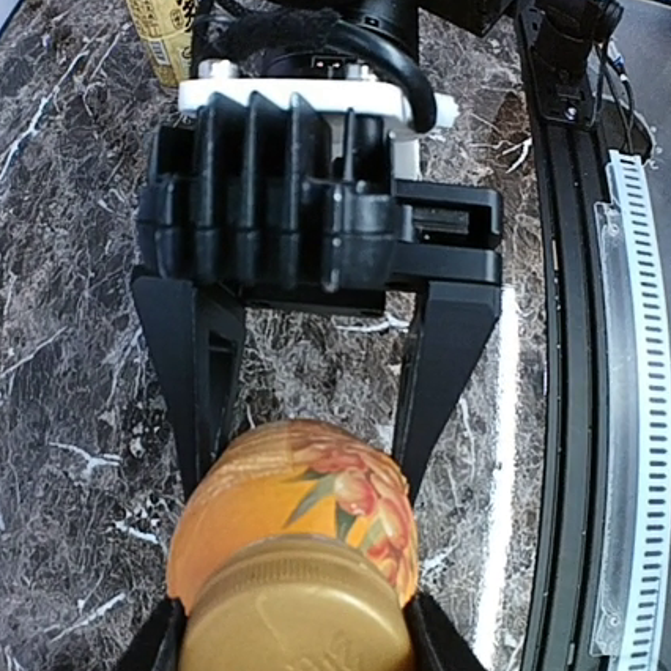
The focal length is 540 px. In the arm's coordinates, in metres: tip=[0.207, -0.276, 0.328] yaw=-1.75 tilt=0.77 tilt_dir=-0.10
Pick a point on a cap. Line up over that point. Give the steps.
Cap: pixel (295, 633)
Going straight down, the gripper lands at: (297, 620)
Offset right in the image ~ 0.001 m
Offset up in the image ~ 0.001 m
Image right, in the arm's axes = (cos(yaw), sin(yaw)) = (cos(-1.75), sin(-1.75)) = (-0.178, -0.984)
Image up, in the arm's axes = (-sin(yaw), cos(yaw)) = (0.984, -0.178)
Move = offset right * image right + offset up * image up = 0.001 * (-0.178, -0.984) + 0.001 * (0.984, -0.178) = (0.001, -0.001) m
New position = tip + move = (0.207, -0.276) + (0.001, -0.001) = (0.208, -0.277) m
Length of the move = sqrt(0.001**2 + (-0.001)**2) = 0.001 m
Lined up already (within 0.02 m)? 0.001 < 0.02, so yes
